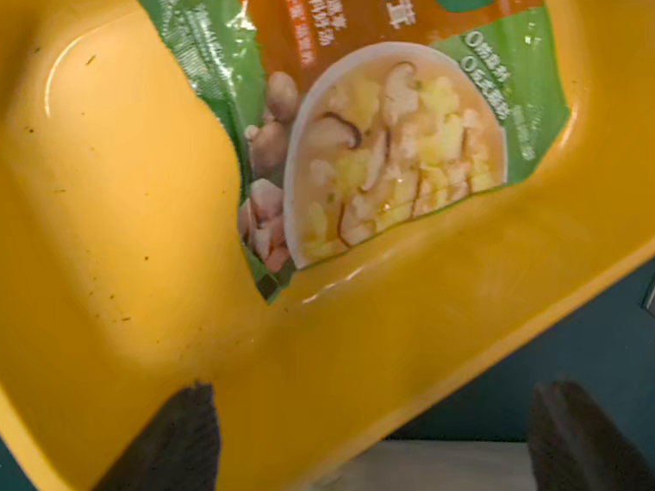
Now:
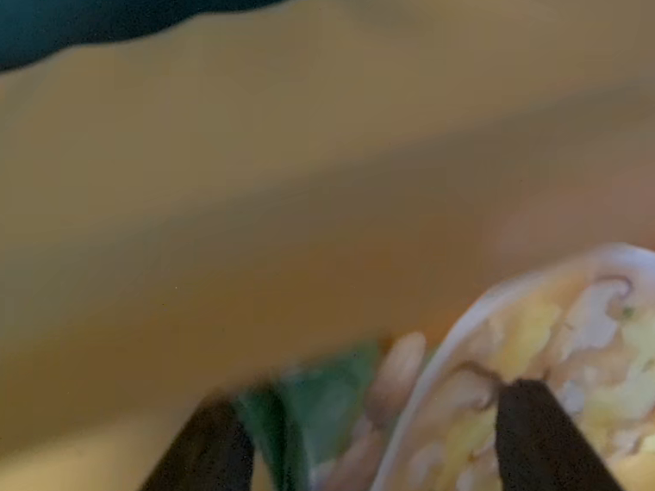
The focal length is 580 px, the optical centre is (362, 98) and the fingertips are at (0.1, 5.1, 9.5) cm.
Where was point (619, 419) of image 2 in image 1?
[444, 159]
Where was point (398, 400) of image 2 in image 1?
[288, 112]
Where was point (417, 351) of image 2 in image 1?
[291, 87]
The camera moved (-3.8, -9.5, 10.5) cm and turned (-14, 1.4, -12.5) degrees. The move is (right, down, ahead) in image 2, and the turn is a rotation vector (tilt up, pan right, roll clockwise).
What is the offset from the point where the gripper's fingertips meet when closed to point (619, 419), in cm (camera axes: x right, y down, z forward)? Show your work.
Same point in image 1: (444, 159)
Lens distortion: small
Corrected for the turn = (444, 159) rotated by (14, -1.4, 12.5) degrees = (430, 33)
Shift in y = 33 − 419 = -386 px
Pixels from centre = 33 − 98 = -65 px
Depth = (focal length × move down − pixels from centre × move ahead) ÷ shift = (580 × (-9.5) − (-65) × 10.5) ÷ (-386) = (-5510 − (-682.5)) ÷ (-386) = -4827.5 ÷ (-386) = 12.5 cm
Right of the camera ≈ 5.5 cm
Down from the camera ≈ 6.5 cm
Offset = (right, down, depth) − fingertips = (5.5, 6.5, 12.5) − (0.1, 5.1, 9.5) = (5.4, 1.4, 3.0) cm
Is that point where the fingertips would close? no
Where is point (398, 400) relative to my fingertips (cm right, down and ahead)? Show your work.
Same point in image 1: (288, 112)
Lens distortion: small
Corrected for the turn = (288, 112) rotated by (14, -1.4, 12.5) degrees = (286, -50)
Shift in y = -50 − 400 = -450 px
Pixels from centre = -50 − 98 = -148 px
Depth = (focal length × move down − pixels from centre × move ahead) ÷ shift = (580 × (-9.5) − (-148) × 10.5) ÷ (-450) = (-5510 − (-1554)) ÷ (-450) = -3956 ÷ (-450) = 8.8 cm
Right of the camera ≈ 0.5 cm
Down from the camera ≈ 4.3 cm
Offset = (right, down, depth) − fingertips = (0.5, 4.3, 8.8) − (0.1, 5.1, 9.5) = (0.4, -0.8, -0.7) cm
Is that point where the fingertips would close? maybe
